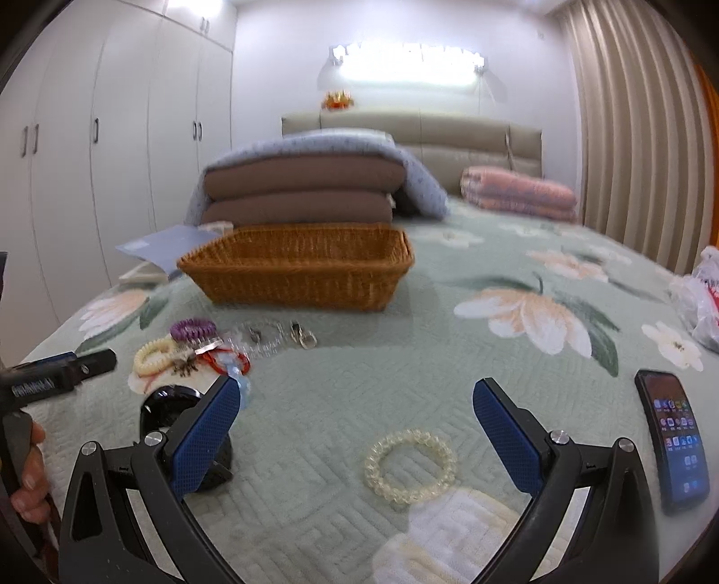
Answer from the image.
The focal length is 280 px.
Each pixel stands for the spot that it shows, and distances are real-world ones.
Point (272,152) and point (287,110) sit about 1418 millimeters from each other.
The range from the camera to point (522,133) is 1446 millimeters.
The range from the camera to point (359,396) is 193 millimeters.
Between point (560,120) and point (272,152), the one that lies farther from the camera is point (560,120).
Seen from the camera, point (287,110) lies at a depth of 1685 millimeters.
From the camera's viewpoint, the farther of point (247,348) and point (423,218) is point (423,218).
